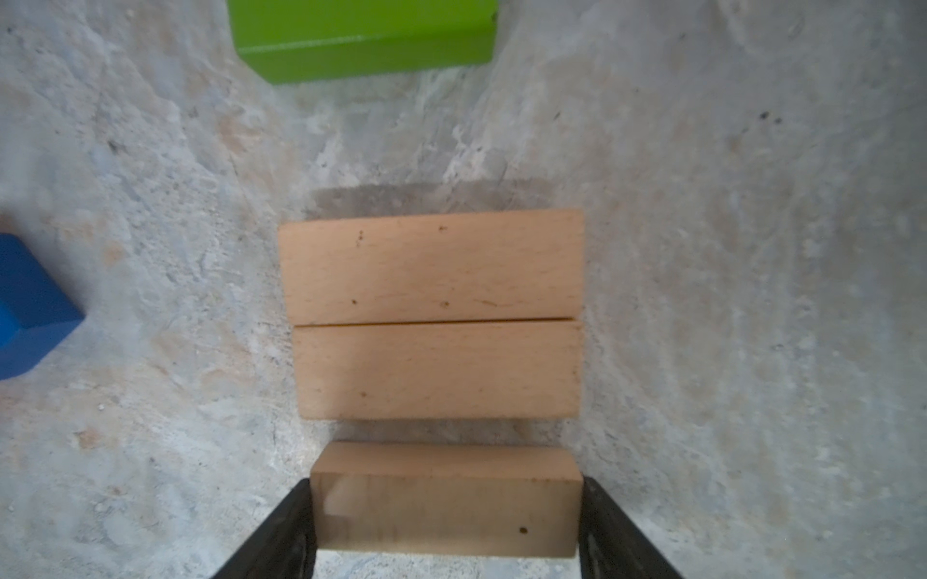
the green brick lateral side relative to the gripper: left
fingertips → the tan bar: 7 millimeters
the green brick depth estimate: 73 millimeters
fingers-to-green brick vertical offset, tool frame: 106 millimeters up
